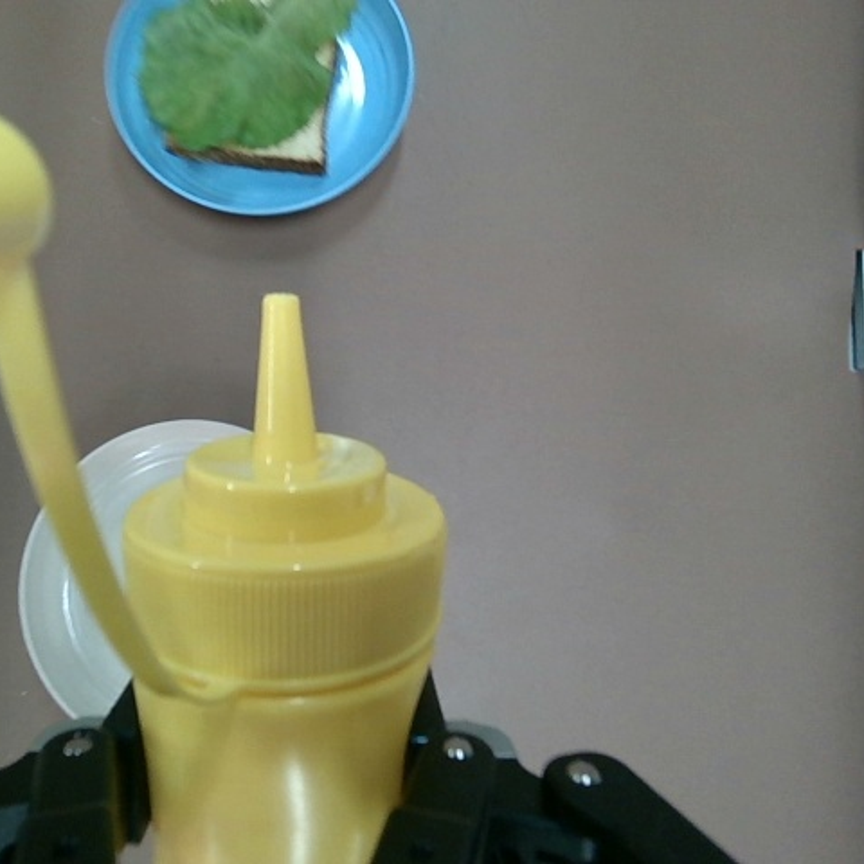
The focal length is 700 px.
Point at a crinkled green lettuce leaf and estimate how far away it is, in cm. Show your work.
Position in the image: (231, 72)
Edge pixels: (139, 75), (330, 75)
Size in the image = 330 - 139 = 191 px
Physical size ~ 12.5 cm
Depth = focal length * physical size / size in the image = 700 * 12.5 / 191 = 45.8 cm
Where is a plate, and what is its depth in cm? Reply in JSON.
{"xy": [371, 99], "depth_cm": 46.3}
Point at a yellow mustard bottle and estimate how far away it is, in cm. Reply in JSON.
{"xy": [283, 566], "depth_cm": 9.7}
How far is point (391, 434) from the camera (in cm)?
44.8
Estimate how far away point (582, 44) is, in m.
0.483
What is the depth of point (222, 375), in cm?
45.2
